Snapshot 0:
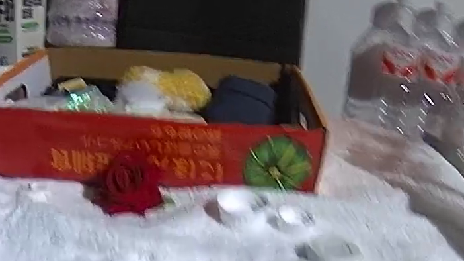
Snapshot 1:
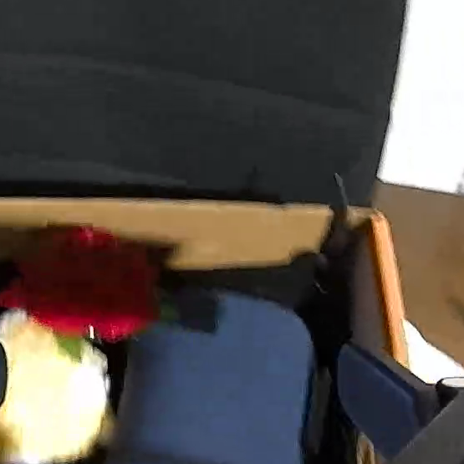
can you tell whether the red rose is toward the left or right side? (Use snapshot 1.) Left
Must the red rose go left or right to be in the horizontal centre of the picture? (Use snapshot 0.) Right
